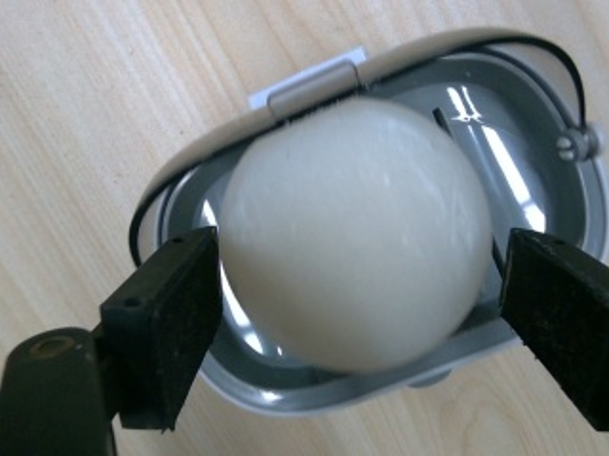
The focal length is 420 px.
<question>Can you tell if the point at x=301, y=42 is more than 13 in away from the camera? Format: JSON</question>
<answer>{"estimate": false}</answer>
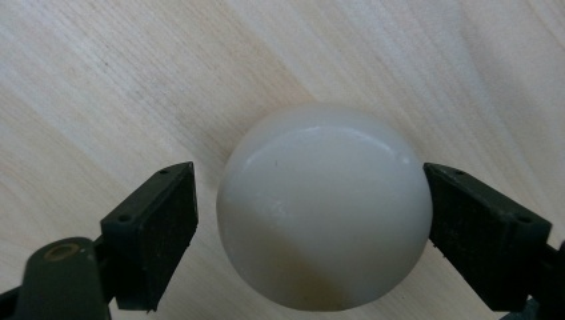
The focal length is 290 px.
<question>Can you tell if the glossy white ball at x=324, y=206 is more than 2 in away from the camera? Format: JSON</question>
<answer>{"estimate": true}</answer>
